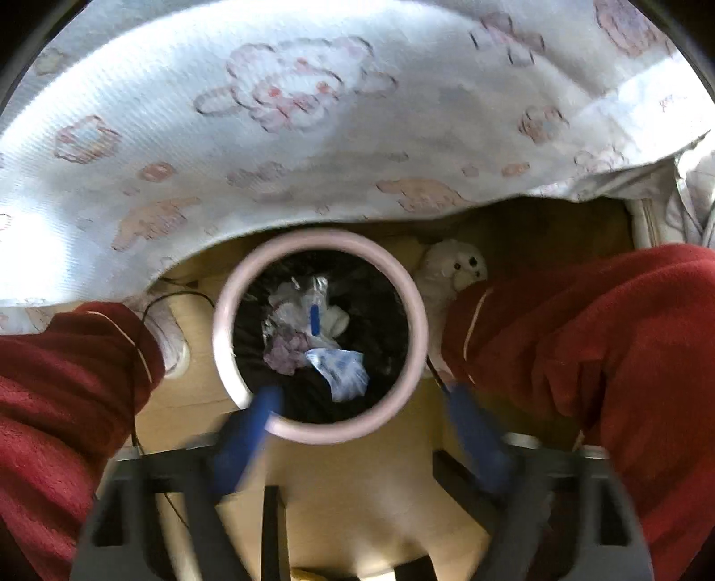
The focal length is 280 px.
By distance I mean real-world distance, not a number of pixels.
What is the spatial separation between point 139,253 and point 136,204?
42 millimetres

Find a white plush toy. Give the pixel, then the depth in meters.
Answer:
(456, 273), 0.422 meters

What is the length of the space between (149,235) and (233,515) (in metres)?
0.575

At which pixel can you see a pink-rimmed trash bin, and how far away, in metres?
(416, 313), 0.240 metres

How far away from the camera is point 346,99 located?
6.0cm

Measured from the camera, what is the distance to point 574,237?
0.228 m

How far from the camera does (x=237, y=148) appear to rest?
2.79 inches

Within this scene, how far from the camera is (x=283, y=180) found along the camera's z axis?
4.07 inches

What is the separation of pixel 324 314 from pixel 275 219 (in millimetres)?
249

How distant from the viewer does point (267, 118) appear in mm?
61

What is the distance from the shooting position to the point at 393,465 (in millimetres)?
487

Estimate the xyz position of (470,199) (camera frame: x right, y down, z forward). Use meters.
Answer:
(0.061, -0.061, 0.135)

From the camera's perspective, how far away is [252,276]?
211mm

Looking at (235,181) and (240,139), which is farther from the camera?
(235,181)

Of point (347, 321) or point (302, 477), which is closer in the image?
point (347, 321)

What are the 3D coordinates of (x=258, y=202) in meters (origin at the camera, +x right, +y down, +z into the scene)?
(-0.047, -0.050, 0.116)

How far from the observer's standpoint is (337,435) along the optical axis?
0.215 metres
